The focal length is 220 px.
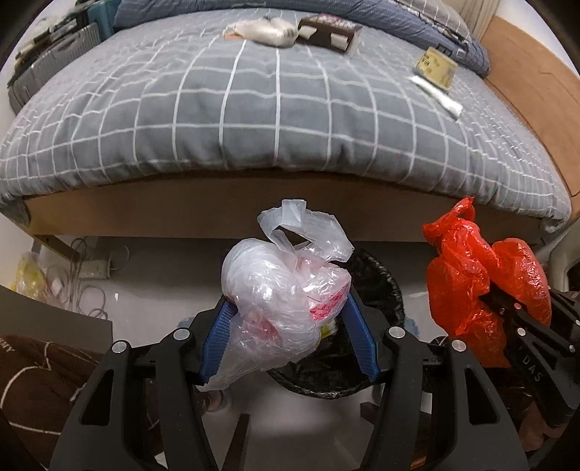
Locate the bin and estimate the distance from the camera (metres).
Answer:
(381, 290), 0.408 metres

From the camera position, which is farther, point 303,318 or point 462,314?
point 462,314

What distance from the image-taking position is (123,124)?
16.1 cm

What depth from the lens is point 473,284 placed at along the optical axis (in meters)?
0.111

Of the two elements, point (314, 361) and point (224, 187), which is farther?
point (314, 361)

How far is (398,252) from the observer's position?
28.21 inches

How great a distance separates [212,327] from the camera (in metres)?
0.080

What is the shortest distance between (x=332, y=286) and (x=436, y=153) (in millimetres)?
214

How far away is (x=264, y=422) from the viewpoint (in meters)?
0.455

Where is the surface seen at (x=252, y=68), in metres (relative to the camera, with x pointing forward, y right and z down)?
(0.183, -0.038, -0.179)

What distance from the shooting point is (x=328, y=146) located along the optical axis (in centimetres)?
19.0

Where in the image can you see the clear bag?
[283, 301]

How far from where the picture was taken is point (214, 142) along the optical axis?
180mm

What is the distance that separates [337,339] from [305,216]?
544mm

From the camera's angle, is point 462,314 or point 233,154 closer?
point 462,314

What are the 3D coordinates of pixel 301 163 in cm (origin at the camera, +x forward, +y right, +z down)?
(19.9, 1.2, -7.0)

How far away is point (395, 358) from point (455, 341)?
0.026 meters

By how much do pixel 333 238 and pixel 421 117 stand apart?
205mm

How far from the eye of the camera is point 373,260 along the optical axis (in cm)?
40.1
